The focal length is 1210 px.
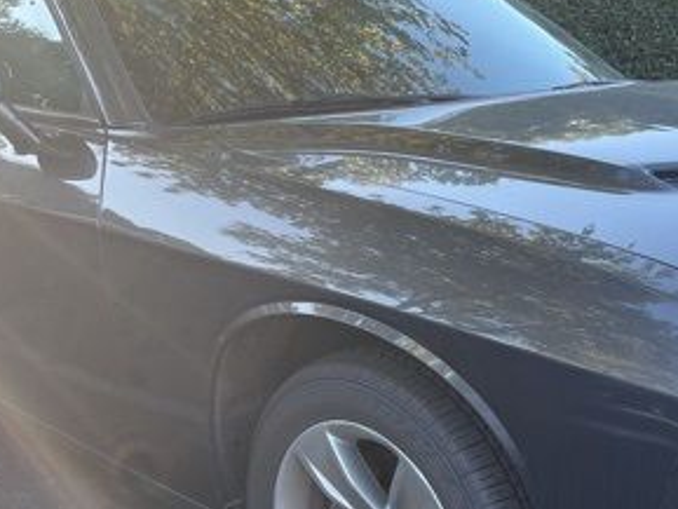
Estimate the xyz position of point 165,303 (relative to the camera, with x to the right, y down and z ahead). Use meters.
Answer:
(-0.37, 0.11, 2.67)

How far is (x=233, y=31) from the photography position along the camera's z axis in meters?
3.15

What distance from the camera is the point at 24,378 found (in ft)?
10.7

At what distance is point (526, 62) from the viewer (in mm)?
3507

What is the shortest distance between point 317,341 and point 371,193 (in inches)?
12.6

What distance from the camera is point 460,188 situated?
2.31 metres

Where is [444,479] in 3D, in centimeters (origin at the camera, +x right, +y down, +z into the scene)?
(18, 39, 208)

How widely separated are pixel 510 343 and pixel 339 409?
455mm

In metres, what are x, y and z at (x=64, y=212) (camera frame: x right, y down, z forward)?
(-0.63, -0.09, 2.93)

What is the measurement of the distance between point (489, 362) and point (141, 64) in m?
1.39

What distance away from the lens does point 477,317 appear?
2.01 metres

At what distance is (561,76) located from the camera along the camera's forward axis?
11.5ft

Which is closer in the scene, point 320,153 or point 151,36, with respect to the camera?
point 320,153

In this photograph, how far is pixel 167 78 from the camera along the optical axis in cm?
297

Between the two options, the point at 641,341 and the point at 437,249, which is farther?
the point at 437,249

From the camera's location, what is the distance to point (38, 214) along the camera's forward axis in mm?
3013

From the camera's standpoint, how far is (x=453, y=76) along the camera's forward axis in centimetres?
327

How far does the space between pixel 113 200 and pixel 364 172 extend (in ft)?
2.13

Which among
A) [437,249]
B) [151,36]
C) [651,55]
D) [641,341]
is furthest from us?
[651,55]

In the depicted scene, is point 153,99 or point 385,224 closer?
point 385,224

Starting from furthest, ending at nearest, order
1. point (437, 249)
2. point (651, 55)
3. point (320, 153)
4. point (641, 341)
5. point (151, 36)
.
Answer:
point (651, 55)
point (151, 36)
point (320, 153)
point (437, 249)
point (641, 341)

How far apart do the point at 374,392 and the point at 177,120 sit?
3.17ft

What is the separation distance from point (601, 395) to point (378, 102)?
1390 mm
